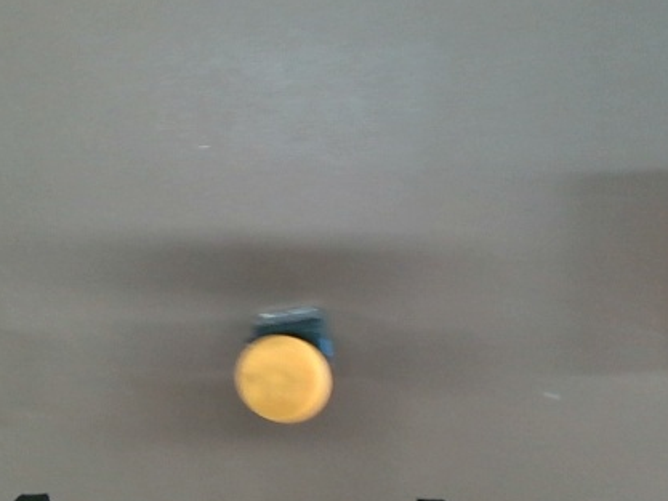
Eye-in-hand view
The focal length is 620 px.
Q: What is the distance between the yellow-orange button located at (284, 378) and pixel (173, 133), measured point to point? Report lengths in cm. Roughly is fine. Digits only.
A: 15
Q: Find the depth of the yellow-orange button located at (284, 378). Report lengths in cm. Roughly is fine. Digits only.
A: 27
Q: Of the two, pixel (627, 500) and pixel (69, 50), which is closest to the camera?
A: pixel (69, 50)
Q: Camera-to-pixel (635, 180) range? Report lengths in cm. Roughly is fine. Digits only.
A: 35
